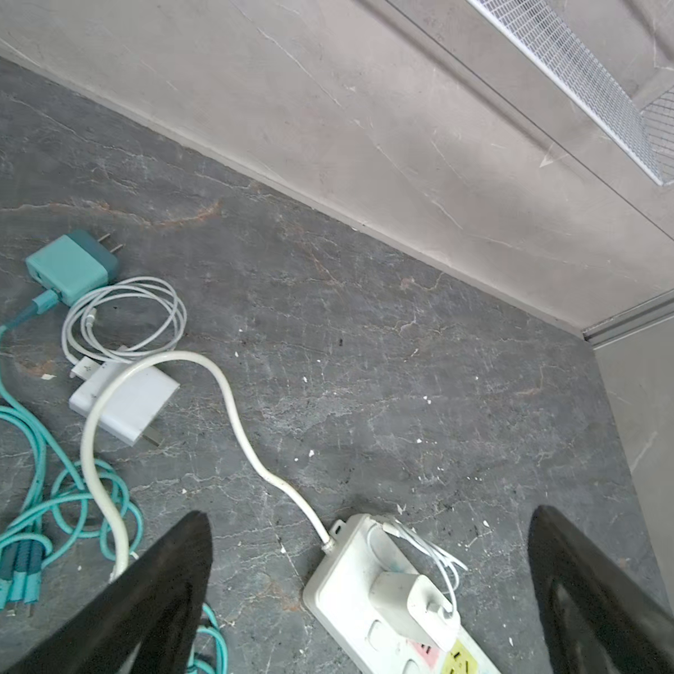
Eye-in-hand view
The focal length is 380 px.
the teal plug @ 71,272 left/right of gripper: left
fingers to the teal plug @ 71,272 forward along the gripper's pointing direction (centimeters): 21.7
